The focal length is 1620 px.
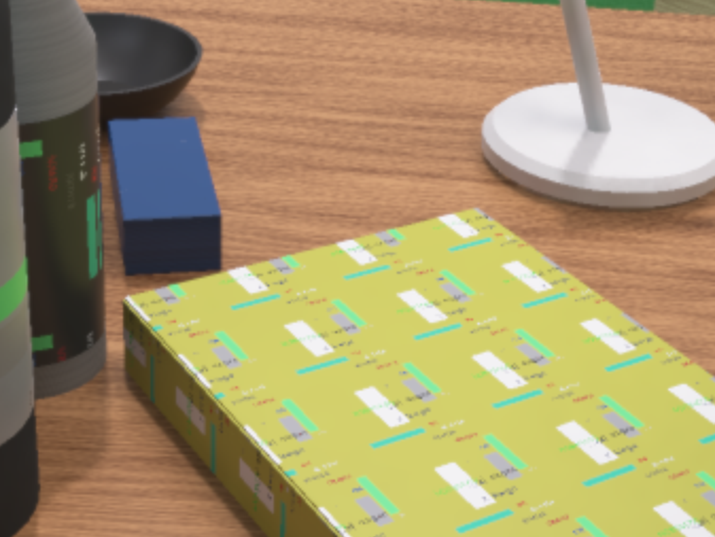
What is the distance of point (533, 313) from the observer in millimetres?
634

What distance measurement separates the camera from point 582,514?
525mm

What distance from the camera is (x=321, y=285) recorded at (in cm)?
64.5

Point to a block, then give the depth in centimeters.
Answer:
(164, 196), 71.7 centimeters

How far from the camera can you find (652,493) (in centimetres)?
53.6

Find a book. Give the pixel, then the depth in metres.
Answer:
(508, 480), 0.539 metres

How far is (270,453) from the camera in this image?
1.791ft

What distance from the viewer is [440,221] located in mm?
697
